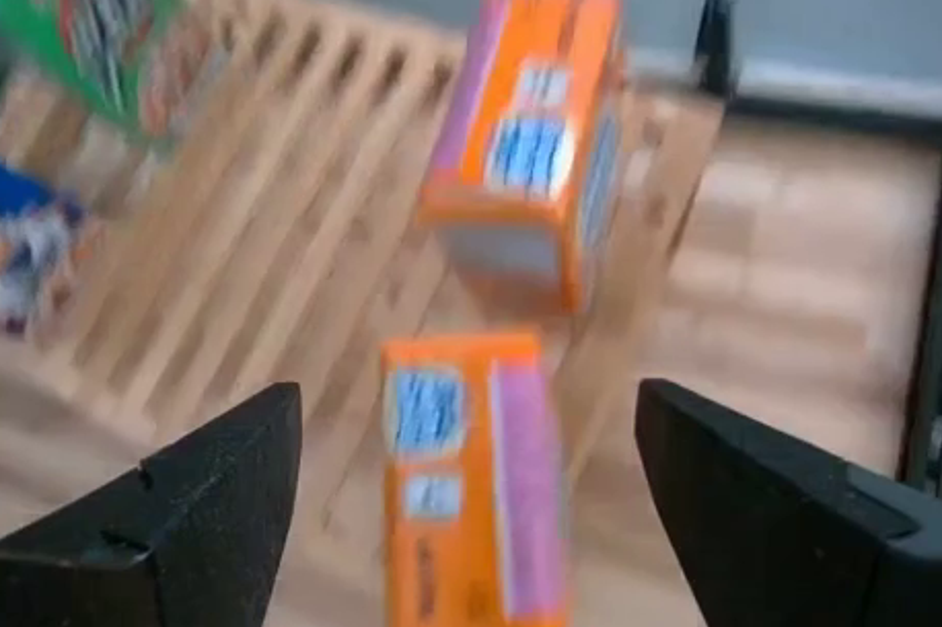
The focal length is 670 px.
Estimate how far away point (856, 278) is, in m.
0.416
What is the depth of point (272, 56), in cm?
37.0
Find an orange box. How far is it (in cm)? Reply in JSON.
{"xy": [472, 484], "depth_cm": 15.5}
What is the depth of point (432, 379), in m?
0.166
